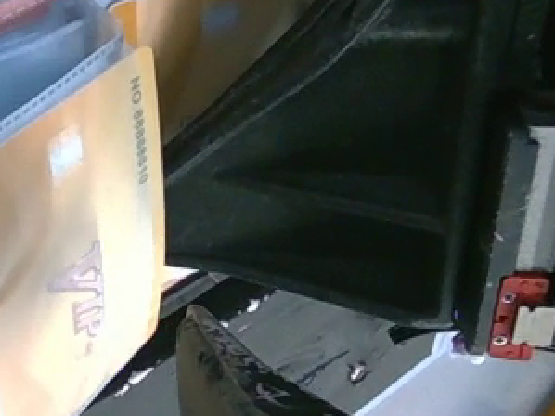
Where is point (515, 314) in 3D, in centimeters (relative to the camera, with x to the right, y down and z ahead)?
(4.2, 2.0, 16.0)

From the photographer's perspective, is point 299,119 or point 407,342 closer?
point 299,119

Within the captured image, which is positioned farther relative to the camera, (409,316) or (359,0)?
(409,316)

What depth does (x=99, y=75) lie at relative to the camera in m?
0.149

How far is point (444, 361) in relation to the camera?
1.491 feet

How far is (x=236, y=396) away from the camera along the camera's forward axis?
0.097 m

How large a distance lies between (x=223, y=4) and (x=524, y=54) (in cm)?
7.4

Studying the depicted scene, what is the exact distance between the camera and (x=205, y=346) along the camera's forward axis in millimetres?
119

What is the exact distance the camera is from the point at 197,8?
0.185 metres

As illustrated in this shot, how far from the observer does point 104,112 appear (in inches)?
6.06

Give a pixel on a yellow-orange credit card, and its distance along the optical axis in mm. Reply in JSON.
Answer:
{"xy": [65, 257], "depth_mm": 161}

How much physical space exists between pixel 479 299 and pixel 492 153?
0.093 feet

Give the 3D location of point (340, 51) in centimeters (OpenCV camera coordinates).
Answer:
(1.1, -2.9, 15.3)

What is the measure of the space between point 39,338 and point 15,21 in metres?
0.066

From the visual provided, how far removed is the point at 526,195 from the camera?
148 mm

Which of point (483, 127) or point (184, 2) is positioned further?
point (184, 2)

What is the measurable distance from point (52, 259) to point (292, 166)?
0.177ft

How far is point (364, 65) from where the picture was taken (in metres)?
0.160
